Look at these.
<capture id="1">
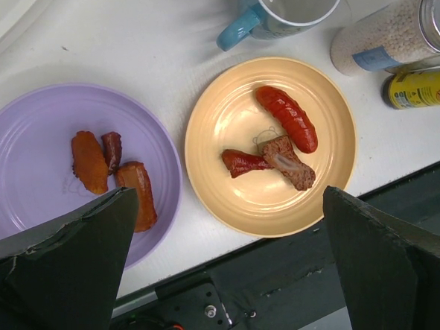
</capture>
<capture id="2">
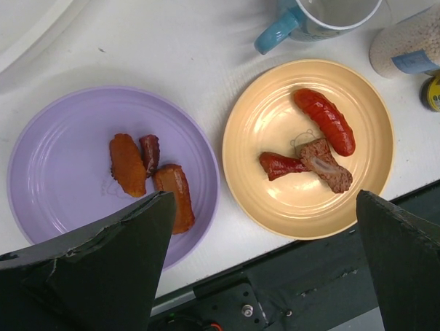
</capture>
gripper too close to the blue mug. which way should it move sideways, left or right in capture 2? left
